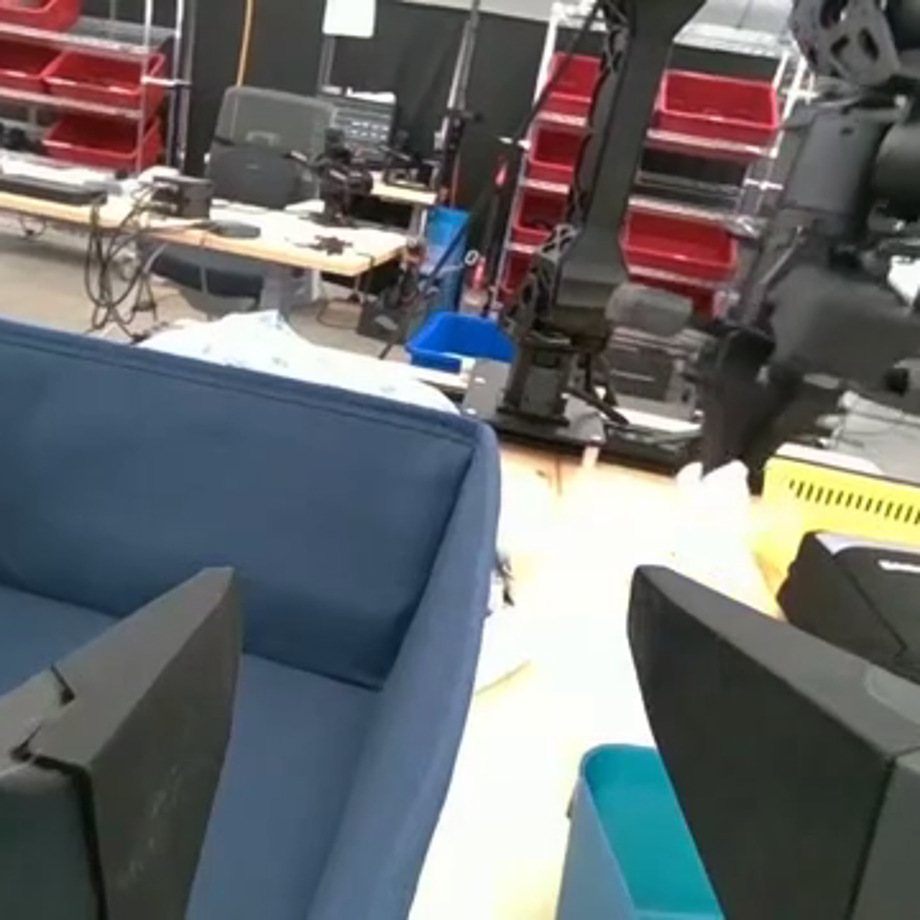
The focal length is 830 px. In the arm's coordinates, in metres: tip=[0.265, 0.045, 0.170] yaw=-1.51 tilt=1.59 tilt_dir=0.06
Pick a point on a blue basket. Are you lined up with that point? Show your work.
Blue basket: at (606, 870)
Going straight down, the gripper lands: below the picture
Gap right in the picture ≈ 0.075 m
Gap up in the picture ≈ 0.085 m
Picture right, in the arm's axes = (cos(yaw), sin(yaw)) = (cos(-1.51), sin(-1.51)) = (0.061, -0.998)
Picture up, in the arm's axes = (-sin(yaw), cos(yaw)) = (0.998, 0.061)
Move = gap right × picture right + gap up × picture up = 0.075 × (0.061, -0.998) + 0.085 × (0.998, 0.061) = (0.089, -0.070) m
New position = tip + move = (0.265, 0.045) + (0.089, -0.070) = (0.354, -0.025) m
Length of the move = √(0.089² + (-0.070)²) = 0.113 m
Lined up (within 0.02 m)? 0.113 ≥ 0.02, so no
